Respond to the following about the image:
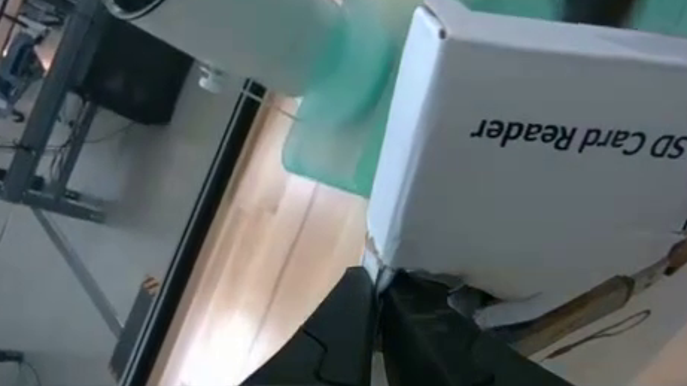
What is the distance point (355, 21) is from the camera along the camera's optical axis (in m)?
0.394

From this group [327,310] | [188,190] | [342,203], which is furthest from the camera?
[188,190]

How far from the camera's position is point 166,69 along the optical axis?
243.7cm

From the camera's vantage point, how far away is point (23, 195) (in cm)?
258.0

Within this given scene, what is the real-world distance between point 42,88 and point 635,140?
279.5 centimetres

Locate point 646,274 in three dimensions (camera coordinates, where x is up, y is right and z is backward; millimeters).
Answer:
(-18, 67, -108)

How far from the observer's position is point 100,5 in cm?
221.6

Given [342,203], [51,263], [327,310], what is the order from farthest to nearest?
[51,263], [342,203], [327,310]

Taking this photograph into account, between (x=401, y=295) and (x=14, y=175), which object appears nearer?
(x=401, y=295)

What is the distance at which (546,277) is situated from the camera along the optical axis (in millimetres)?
104

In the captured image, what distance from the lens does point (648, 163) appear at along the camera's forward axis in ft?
0.294

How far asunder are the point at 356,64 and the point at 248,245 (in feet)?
0.641

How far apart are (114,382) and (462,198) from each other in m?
2.494

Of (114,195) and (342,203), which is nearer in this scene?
(342,203)

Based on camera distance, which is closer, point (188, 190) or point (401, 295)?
point (401, 295)

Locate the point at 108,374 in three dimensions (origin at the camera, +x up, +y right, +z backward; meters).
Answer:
(-0.864, -1.119, -2.229)

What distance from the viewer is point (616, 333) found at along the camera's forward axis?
4.71 inches

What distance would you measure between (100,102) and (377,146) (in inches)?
89.09

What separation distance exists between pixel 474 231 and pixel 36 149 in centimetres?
288.4

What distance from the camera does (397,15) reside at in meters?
0.418

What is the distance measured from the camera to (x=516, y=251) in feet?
0.325

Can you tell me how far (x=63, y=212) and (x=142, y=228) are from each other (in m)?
0.747

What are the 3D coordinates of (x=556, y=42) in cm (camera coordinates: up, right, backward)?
(2.4, 3.3, -7.6)
